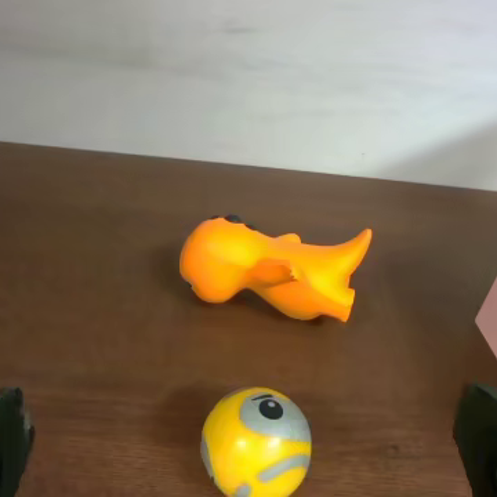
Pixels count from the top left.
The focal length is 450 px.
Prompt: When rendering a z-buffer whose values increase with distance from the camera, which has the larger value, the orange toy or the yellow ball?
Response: the orange toy

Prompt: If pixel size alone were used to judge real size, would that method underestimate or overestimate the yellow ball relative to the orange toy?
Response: overestimate

